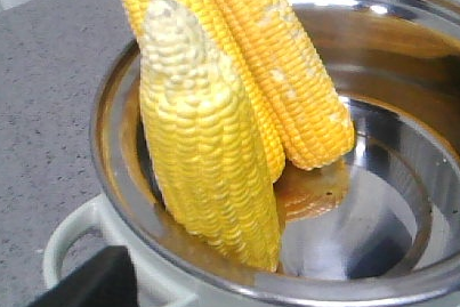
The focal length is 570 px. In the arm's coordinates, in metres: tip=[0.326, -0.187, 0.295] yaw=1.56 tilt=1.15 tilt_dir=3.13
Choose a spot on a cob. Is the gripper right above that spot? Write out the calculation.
Cob: at (202, 134)
Spot straight below the gripper: below the picture
Offset right in the picture ≈ -0.038 m
Offset up in the picture ≈ 0.085 m
Picture right, in the arm's axes = (cos(yaw), sin(yaw)) = (cos(1.56), sin(1.56)) = (0.011, 1.000)
Picture up, in the arm's axes = (-sin(yaw), cos(yaw)) = (-1.000, 0.011)
Move = offset right * picture right + offset up * picture up = -0.038 * (0.011, 1.000) + 0.085 * (-1.000, 0.011) = (-0.085, -0.037) m
Goal = tip + move = (0.326, -0.187) + (-0.085, -0.037) = (0.241, -0.224) m
Distance to move = sqrt((-0.085)^2 + (-0.037)^2) = 0.093 m
Lined up (within 0.02 m)? 0.093 >= 0.02, so no
